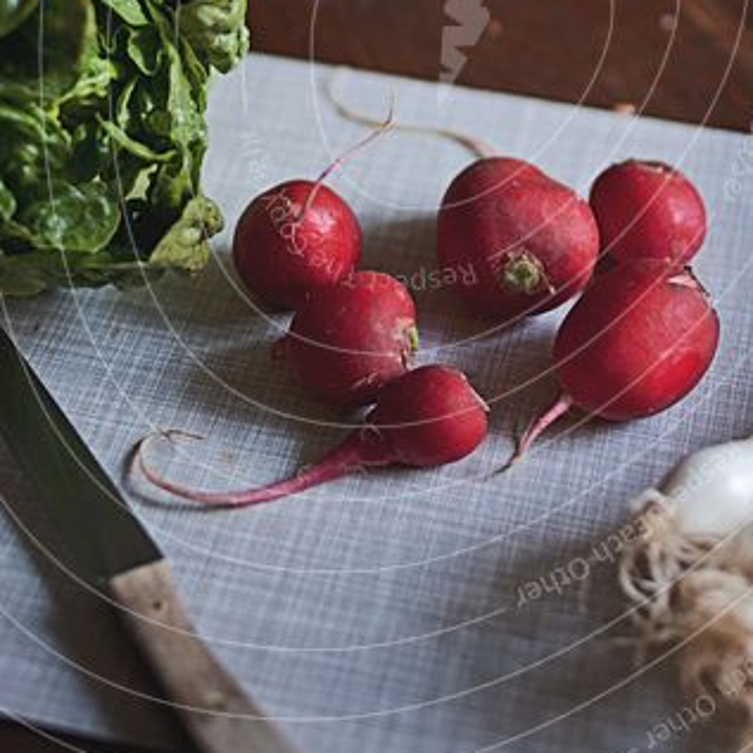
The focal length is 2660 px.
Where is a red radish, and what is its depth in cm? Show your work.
Pixel: (381, 440)
Endpoints: (157, 488), (485, 407)
Apparent size = √((485 - 157)² + (488 - 407)²) = 338 px
Physical size ≈ 8.5 cm
Depth = focal length · physical size / apparent size = 2660 · 8.5 / 338 = 66.9 cm
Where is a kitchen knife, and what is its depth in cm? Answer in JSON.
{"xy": [203, 685], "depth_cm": 62.8}
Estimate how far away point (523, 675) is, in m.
0.637
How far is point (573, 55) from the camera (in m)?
0.806
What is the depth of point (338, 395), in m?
0.685
